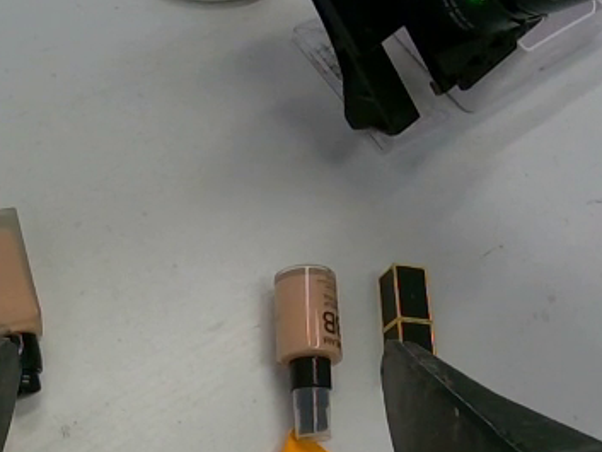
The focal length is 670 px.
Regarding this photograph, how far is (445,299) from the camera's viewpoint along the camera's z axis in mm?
446

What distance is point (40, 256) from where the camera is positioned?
368 millimetres

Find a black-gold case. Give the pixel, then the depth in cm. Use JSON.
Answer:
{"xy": [405, 304], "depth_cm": 40.7}

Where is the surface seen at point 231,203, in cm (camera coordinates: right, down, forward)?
(-4.5, -1.4, 42.8)

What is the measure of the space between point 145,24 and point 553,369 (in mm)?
362

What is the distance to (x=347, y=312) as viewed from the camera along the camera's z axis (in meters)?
0.417

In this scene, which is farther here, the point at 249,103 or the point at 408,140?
the point at 408,140

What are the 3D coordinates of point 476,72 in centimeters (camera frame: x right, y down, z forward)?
(10.1, -8.9, 41.3)

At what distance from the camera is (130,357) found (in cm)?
35.8

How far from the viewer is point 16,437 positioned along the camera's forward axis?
317 millimetres

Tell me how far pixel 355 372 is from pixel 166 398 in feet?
0.377

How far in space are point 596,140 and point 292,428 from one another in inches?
14.32

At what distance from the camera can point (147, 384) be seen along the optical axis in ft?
1.159

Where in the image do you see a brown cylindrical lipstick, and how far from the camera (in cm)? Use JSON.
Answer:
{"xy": [306, 314], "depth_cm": 36.8}

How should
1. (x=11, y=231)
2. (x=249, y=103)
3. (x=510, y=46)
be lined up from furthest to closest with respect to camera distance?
(x=249, y=103), (x=510, y=46), (x=11, y=231)

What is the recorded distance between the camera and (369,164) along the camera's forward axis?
1.577 feet

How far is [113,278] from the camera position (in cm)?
37.6

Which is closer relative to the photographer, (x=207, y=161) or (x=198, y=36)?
(x=207, y=161)

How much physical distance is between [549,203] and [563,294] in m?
0.074
